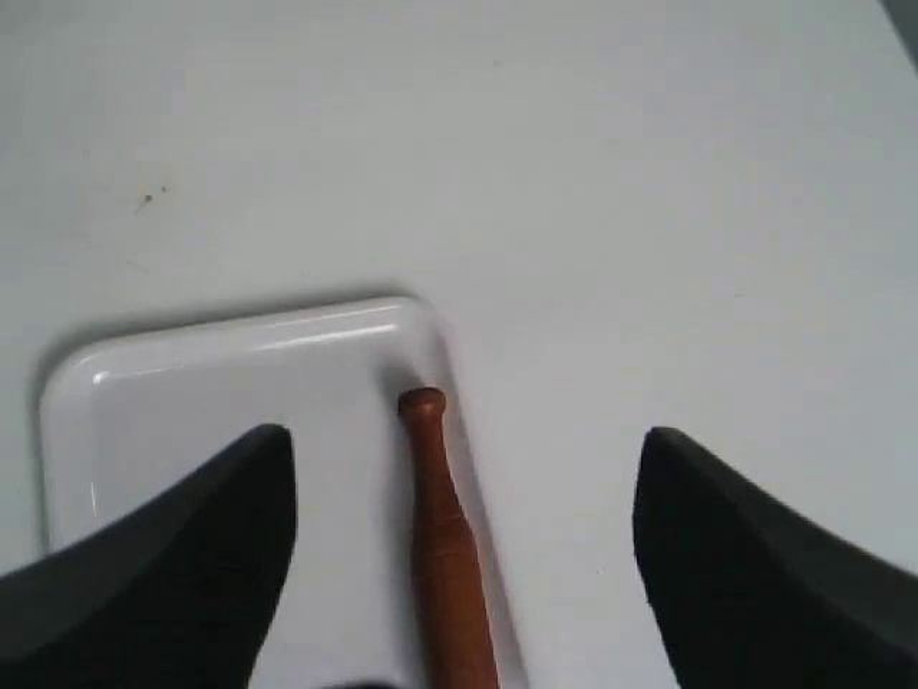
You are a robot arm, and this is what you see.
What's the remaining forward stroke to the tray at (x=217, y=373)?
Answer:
0.220 meters or so.
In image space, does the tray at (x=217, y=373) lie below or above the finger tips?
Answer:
The tray at (x=217, y=373) appears above the finger tips in the picture.
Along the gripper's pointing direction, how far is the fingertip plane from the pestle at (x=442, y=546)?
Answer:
I'd say 0.164 meters.
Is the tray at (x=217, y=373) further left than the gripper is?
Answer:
yes
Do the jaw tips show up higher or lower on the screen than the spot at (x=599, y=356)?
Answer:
In the picture, the jaw tips appear lower than the spot at (x=599, y=356).
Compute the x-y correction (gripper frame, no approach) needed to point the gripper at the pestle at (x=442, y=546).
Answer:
Move the gripper 0.006 meters to the left and 0.136 meters down.
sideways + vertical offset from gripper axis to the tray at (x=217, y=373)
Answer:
Aligning the claw with the tray at (x=217, y=373) in the end effector's frame takes 0.118 meters to the left and 0.076 meters down.
